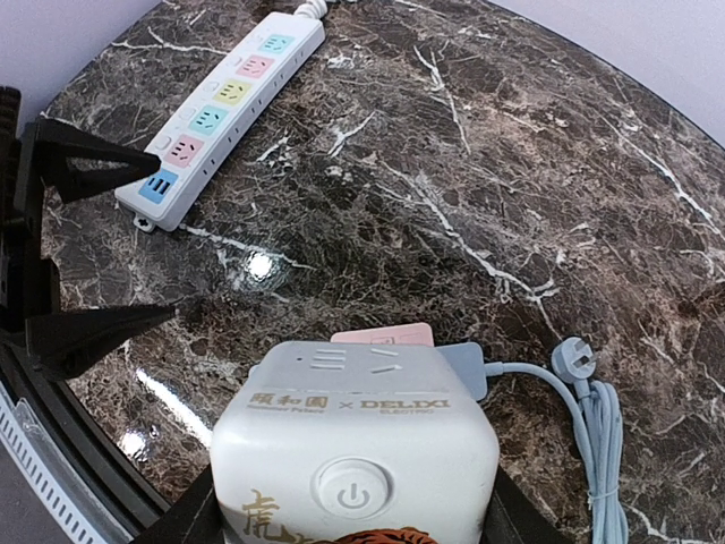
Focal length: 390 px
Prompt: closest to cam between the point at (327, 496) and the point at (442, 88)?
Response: point at (327, 496)

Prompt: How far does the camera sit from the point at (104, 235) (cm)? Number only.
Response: 35.4

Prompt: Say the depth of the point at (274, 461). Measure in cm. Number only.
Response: 6.3

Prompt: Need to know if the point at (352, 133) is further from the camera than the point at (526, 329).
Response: yes

